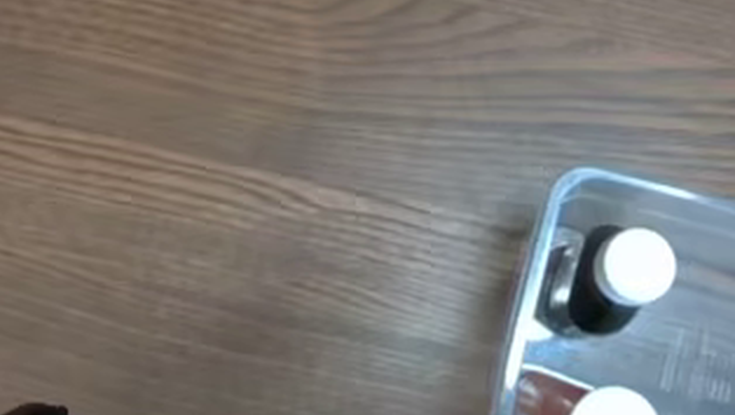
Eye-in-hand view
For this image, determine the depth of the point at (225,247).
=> 41.9 cm
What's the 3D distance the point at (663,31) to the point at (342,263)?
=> 23.2 cm
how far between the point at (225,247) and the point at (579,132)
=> 20.7 cm
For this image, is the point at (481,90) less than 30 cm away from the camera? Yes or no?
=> no
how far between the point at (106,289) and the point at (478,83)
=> 23.2 cm
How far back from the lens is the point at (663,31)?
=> 43.5 cm
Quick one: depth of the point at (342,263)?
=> 41.6 cm
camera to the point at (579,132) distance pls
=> 42.6 cm
